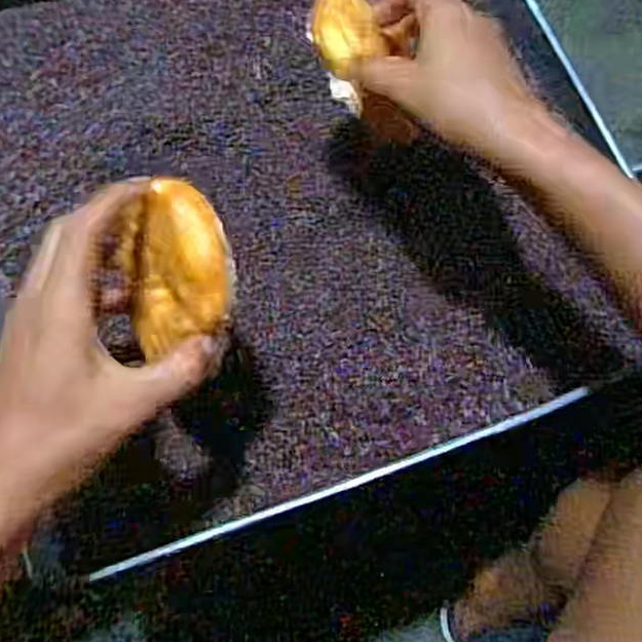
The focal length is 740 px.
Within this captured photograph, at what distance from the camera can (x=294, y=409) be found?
506 millimetres

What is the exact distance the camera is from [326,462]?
1.628ft

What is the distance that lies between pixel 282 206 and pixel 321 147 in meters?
0.06

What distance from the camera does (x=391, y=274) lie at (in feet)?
1.71

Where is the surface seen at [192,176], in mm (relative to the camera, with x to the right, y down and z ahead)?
(-97, -112, 563)

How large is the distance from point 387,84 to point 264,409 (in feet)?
0.77

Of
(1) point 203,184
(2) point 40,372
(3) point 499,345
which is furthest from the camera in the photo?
(1) point 203,184

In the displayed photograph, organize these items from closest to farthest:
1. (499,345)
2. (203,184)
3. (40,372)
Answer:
1. (40,372)
2. (499,345)
3. (203,184)

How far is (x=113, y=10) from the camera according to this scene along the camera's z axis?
24.60 inches

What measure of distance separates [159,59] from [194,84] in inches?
1.61

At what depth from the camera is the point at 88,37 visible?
2.005ft

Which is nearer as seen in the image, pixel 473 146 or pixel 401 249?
pixel 473 146

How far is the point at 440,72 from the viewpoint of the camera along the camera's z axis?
0.37 m

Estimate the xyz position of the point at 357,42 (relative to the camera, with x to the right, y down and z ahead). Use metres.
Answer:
(0.022, -0.166, 0.423)

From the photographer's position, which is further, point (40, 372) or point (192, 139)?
point (192, 139)

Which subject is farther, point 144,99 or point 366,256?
point 144,99

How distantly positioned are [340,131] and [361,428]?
0.735 ft

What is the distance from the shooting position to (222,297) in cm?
36.9

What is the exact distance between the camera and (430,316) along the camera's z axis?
0.52 metres

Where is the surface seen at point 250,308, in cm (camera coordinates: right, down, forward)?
(-4.9, -1.0, 52.8)

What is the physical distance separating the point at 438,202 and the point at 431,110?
154 mm

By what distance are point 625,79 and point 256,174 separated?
91.2cm

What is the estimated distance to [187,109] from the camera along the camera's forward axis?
0.59 m
